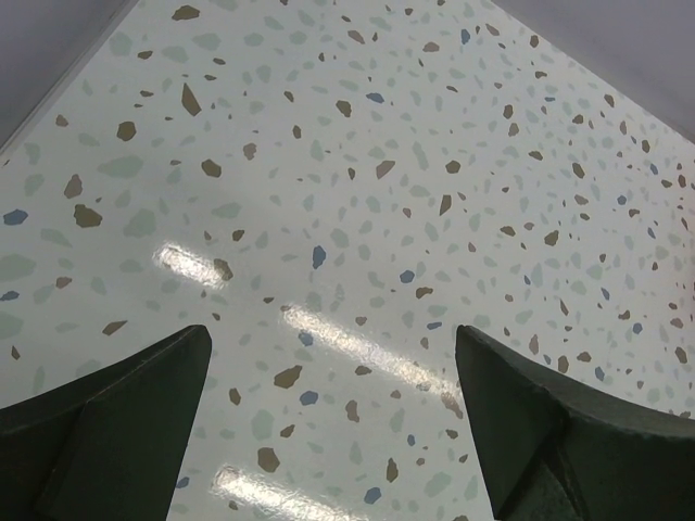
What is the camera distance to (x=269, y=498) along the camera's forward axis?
33.6 cm

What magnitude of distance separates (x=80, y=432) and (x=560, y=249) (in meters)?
0.49

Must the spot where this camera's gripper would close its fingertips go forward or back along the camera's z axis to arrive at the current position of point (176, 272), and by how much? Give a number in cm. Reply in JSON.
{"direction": "forward", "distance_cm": 20.1}

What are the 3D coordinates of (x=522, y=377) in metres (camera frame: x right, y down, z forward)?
(0.038, 0.026, 0.095)

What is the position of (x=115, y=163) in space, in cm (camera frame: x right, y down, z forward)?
(-20.0, -8.4, 35.2)

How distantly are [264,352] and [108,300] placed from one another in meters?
0.13

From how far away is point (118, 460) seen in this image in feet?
0.29

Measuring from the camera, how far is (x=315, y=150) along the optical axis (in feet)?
1.34

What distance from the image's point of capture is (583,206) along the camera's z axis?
499 mm

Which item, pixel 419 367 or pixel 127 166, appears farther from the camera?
pixel 419 367

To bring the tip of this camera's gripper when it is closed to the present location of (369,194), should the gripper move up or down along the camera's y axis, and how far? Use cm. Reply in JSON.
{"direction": "up", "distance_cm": 9.2}

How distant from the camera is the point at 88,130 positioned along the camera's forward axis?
35.0 cm

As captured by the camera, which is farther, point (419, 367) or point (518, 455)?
point (419, 367)

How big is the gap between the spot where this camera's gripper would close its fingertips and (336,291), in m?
0.24

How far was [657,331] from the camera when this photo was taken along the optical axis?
0.49 metres

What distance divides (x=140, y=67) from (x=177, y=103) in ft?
0.15

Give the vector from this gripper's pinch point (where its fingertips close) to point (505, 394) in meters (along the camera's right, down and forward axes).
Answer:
(0.045, 0.007, -0.047)

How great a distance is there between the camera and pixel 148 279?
0.34 meters

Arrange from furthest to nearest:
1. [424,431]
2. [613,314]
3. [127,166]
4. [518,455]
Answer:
[613,314], [424,431], [127,166], [518,455]

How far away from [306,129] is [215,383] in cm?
24.7

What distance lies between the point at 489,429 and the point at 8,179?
0.39 meters

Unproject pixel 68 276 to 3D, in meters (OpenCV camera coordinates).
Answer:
(-0.222, 0.010, 0.325)

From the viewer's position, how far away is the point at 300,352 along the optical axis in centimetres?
36.6

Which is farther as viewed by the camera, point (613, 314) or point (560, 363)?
point (613, 314)

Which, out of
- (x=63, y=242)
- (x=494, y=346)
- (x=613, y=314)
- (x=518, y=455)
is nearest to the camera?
(x=518, y=455)

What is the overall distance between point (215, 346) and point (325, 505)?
0.523 ft

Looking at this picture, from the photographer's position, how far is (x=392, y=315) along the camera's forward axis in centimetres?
39.8
